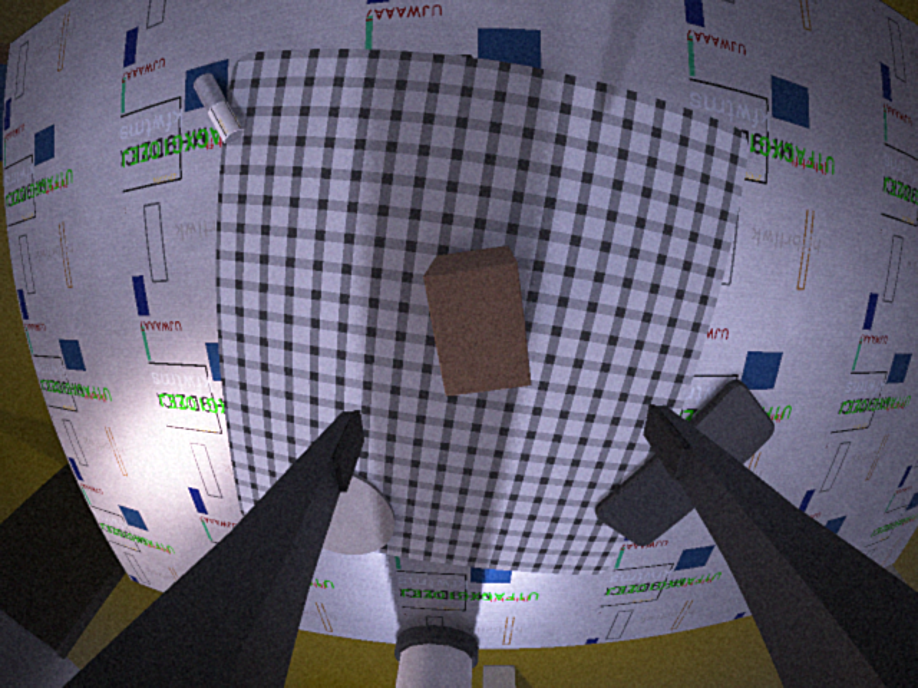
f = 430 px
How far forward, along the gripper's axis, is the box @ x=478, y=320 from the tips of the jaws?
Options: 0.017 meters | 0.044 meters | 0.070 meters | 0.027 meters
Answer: 0.070 meters
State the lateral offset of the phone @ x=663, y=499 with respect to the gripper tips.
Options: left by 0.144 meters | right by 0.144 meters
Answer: right by 0.144 meters
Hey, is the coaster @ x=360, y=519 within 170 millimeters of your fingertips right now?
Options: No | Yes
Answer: No
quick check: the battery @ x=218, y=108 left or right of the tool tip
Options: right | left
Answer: left
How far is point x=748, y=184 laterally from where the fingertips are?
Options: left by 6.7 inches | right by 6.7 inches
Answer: right by 6.7 inches
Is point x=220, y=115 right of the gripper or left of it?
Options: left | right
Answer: left
